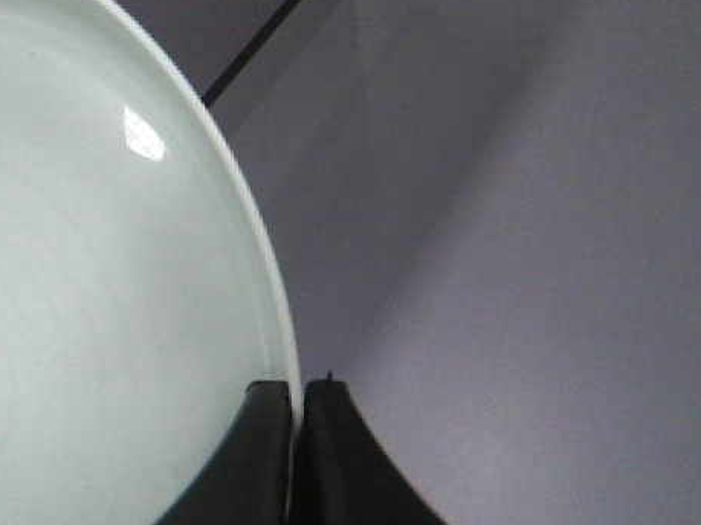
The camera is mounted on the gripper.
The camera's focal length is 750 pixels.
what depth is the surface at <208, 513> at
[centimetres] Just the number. 8.0
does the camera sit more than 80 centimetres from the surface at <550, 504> yes
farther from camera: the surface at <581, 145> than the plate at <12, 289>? yes
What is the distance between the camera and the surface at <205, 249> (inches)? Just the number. 5.5
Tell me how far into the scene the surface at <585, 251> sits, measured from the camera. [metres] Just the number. 1.372
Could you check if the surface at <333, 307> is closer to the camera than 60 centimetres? no
